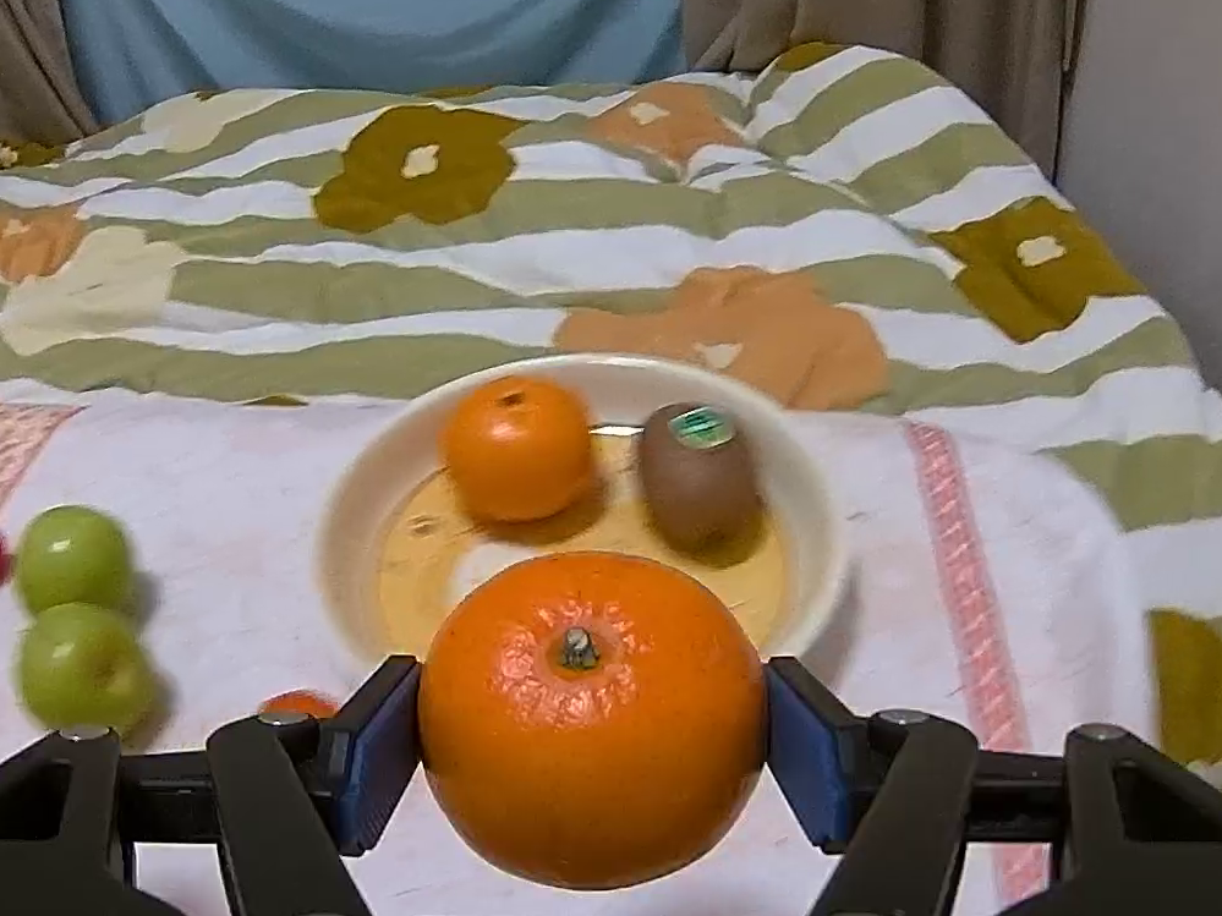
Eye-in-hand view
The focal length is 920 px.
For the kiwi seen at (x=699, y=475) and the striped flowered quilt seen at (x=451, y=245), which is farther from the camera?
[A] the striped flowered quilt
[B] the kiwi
A

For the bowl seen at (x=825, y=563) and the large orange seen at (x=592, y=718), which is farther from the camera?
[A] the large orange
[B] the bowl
B

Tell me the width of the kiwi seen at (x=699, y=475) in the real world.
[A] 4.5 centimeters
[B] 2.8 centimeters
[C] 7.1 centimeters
A

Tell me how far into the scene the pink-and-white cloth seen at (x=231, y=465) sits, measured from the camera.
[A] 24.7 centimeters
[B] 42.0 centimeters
B

